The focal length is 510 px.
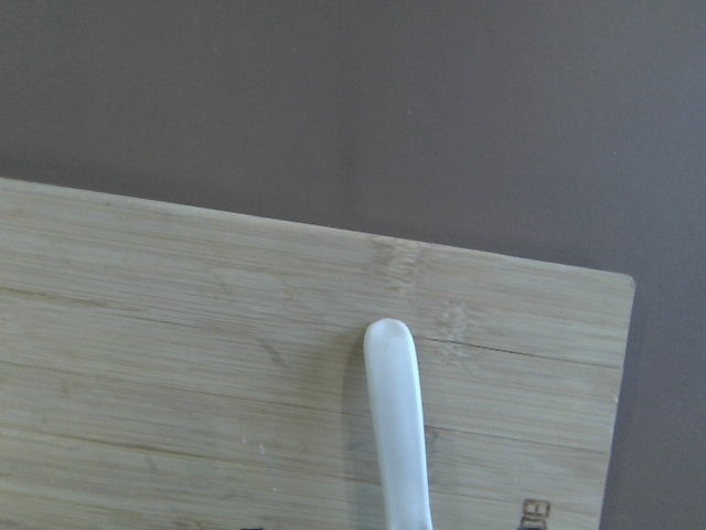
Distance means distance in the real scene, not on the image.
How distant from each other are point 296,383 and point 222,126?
0.100 m

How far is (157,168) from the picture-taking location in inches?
7.58

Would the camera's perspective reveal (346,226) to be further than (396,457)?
Yes

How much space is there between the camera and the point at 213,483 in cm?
18.0

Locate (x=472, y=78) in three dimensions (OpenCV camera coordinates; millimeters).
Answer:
(46, -73, 197)

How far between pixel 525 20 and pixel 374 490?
0.607 feet

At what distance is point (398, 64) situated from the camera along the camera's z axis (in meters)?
0.196

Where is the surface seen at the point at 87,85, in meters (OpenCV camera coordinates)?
(-0.100, -0.069, 0.193)

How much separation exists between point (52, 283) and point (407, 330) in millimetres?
125

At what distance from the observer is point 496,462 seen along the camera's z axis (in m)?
0.183

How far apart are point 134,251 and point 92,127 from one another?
53mm

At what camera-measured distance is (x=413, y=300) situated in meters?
0.182

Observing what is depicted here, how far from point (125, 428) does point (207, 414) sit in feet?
0.095

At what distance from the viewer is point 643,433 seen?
19.5cm

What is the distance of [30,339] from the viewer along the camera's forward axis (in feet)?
0.585

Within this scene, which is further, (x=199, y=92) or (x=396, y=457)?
(x=199, y=92)

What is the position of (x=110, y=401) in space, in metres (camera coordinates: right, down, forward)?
(-0.085, 0.047, 0.179)

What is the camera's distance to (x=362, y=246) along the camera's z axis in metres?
0.182

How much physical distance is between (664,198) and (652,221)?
0.010 m

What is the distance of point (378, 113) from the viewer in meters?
0.196

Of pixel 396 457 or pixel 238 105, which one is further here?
pixel 238 105
